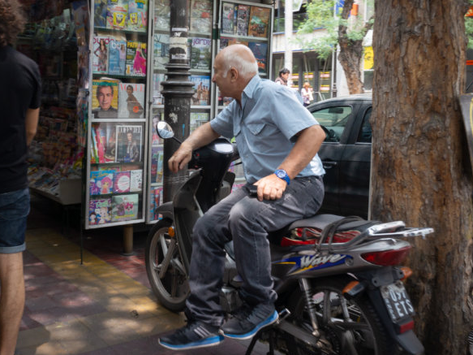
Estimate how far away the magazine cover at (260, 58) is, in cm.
676.6
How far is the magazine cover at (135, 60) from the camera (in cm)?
561.3
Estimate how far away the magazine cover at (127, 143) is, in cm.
565.2
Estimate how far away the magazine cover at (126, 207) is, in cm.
562.5
